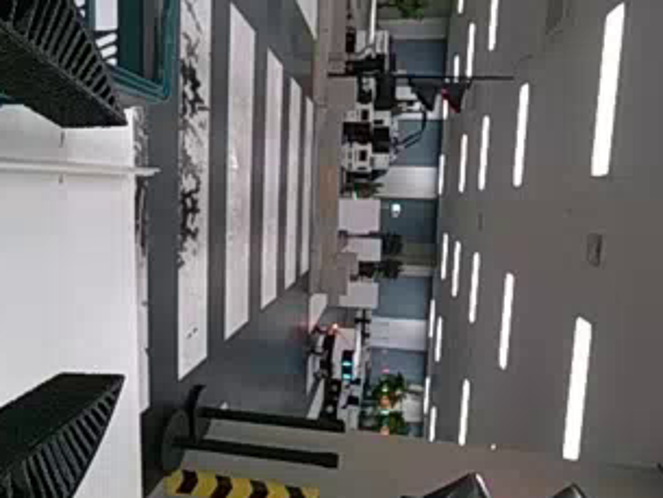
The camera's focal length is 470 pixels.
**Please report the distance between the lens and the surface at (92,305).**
Approx. 52 centimeters.

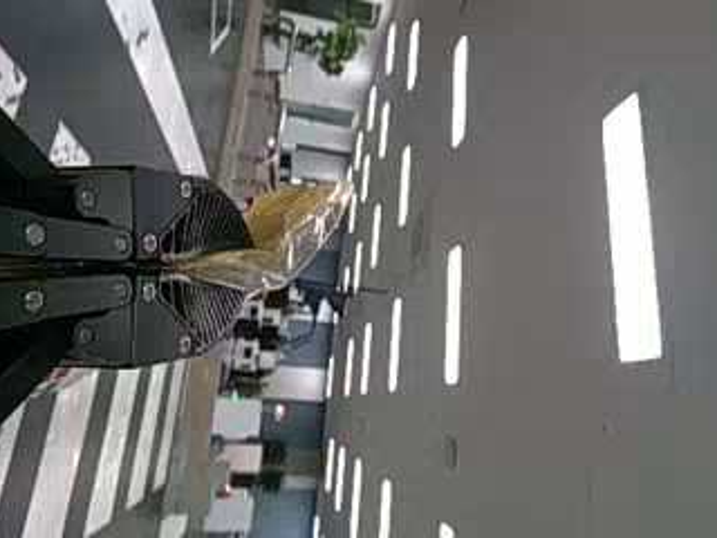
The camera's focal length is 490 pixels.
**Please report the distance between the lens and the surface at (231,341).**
Approx. 908 centimeters.

